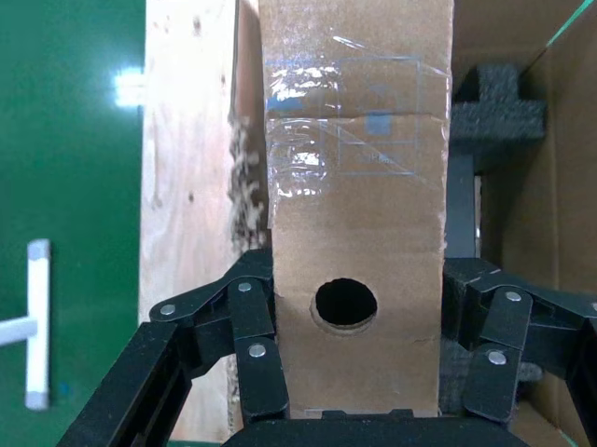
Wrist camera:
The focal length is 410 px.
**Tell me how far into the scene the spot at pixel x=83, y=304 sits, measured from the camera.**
Around 55.6cm

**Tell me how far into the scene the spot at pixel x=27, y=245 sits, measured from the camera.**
Around 56.4cm

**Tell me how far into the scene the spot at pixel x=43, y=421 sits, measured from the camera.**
Around 57.3cm

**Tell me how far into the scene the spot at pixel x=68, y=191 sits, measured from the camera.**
Around 55.2cm

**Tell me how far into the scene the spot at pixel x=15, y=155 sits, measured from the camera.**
Around 56.2cm

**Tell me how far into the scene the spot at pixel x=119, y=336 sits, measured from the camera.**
Around 55.2cm

